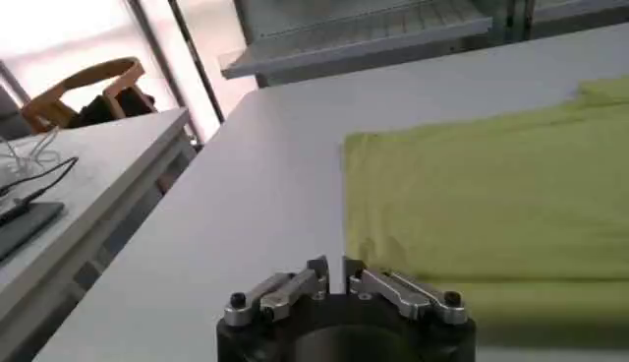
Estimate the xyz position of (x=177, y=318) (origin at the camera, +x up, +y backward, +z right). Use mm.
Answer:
(-114, -278, -119)

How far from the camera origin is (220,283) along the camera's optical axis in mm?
319

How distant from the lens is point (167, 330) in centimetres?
26.6

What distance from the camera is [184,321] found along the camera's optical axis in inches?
10.83

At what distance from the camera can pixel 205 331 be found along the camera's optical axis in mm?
263

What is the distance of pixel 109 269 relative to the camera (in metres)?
0.347

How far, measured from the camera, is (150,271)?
0.339m

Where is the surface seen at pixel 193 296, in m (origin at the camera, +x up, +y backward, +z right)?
(-0.105, -0.304, -0.115)

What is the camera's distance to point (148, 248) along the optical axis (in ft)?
1.253

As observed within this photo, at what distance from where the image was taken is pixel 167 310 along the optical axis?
0.287 metres

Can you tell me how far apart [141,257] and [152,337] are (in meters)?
0.133

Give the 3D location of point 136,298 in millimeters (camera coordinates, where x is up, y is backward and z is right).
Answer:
(-106, -303, -169)

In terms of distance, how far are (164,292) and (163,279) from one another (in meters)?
0.021

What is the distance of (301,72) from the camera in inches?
48.43
